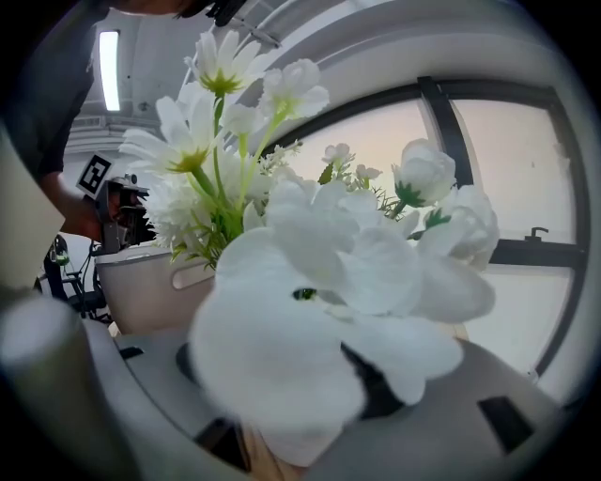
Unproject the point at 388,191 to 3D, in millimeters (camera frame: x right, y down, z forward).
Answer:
(466, -264, 651)

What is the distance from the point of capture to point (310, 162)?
94.2 centimetres

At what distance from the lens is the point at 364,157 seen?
701 mm

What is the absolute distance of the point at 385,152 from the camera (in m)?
0.624

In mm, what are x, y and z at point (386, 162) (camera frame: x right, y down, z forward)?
(465, -420, 632)

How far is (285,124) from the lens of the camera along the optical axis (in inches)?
33.64

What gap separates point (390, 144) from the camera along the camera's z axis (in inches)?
23.59

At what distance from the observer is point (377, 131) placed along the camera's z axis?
0.623m

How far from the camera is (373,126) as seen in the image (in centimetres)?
63.2

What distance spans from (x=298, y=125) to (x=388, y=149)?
66.4cm

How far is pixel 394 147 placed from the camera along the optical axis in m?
0.587

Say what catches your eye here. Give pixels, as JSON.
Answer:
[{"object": "blooms", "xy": [329, 254]}]
